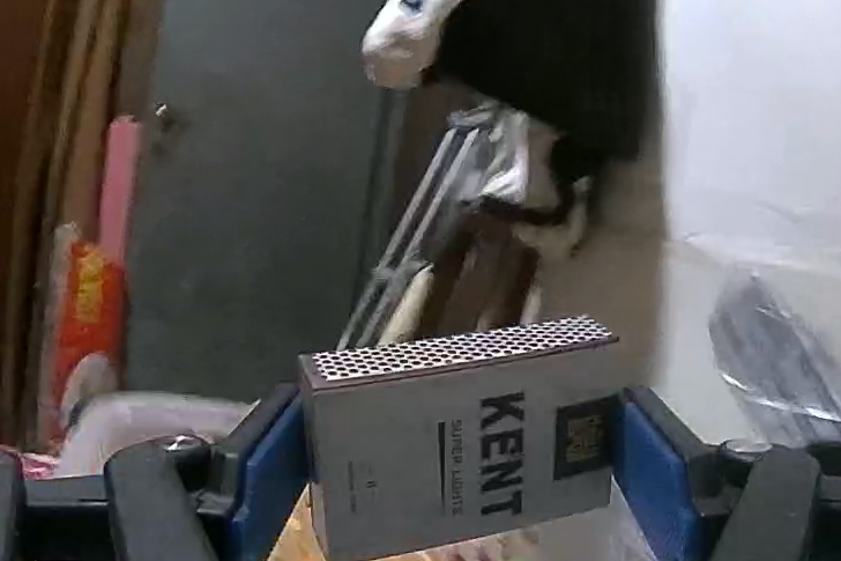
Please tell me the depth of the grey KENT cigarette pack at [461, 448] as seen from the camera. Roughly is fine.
5 inches from the camera.
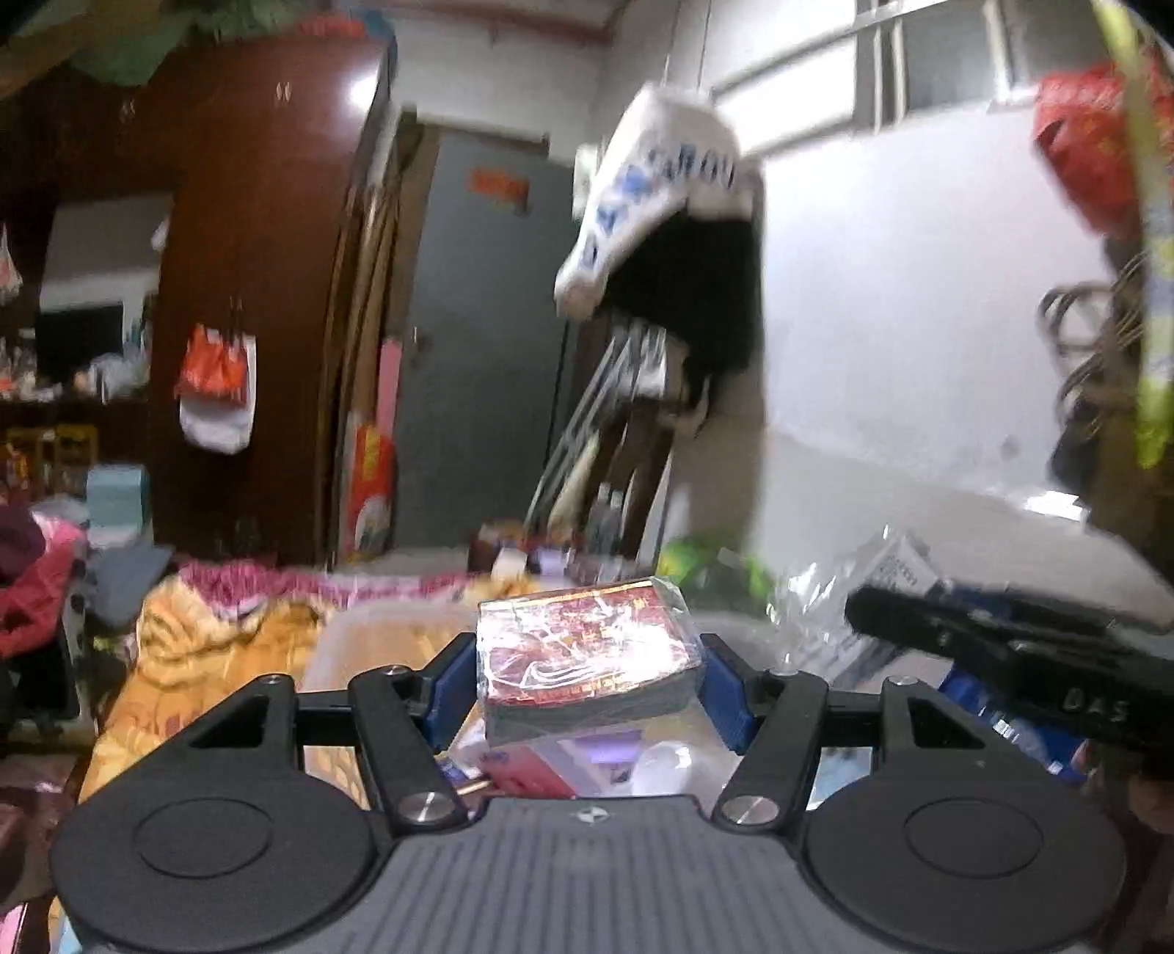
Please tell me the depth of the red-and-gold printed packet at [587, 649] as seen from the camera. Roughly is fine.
5 inches from the camera.
